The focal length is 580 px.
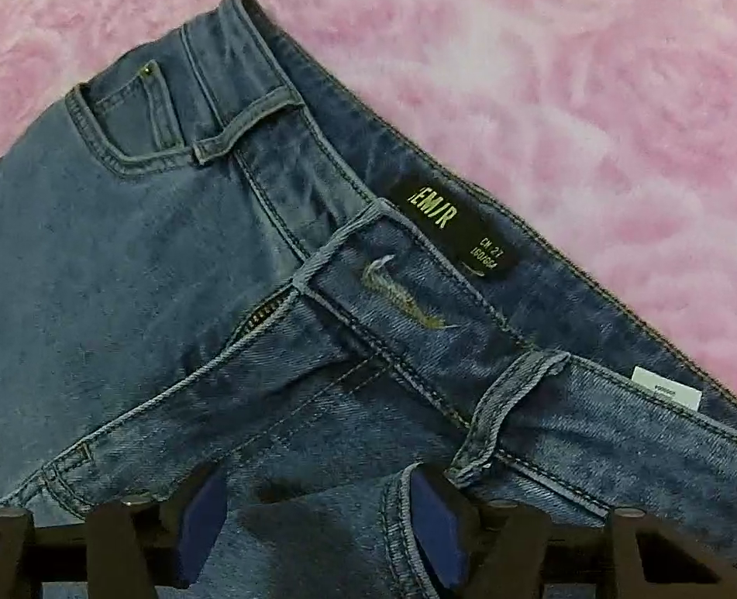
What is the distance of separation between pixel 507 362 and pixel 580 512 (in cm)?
4.7

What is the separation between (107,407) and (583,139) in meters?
0.20

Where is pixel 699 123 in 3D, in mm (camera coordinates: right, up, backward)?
(132, 71, -196)

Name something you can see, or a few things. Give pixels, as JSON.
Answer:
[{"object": "waistband", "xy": [390, 285]}]

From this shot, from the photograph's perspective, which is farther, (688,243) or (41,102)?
(41,102)

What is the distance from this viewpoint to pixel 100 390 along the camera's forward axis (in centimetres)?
19.1

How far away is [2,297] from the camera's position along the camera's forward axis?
0.23 meters

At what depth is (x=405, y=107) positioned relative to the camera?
0.23 meters

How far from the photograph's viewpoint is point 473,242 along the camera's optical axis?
0.597 feet

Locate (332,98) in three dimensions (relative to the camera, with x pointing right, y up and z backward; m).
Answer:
(-0.013, 0.082, -0.226)

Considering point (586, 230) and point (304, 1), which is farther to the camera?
point (304, 1)

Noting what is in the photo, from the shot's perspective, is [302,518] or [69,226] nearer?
[302,518]

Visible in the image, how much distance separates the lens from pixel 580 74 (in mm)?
217

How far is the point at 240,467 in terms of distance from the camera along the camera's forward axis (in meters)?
0.17

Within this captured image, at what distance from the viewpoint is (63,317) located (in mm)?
211

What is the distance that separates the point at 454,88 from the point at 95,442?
0.19 metres

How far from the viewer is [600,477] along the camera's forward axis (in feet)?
0.45

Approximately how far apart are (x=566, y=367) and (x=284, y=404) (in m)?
0.08
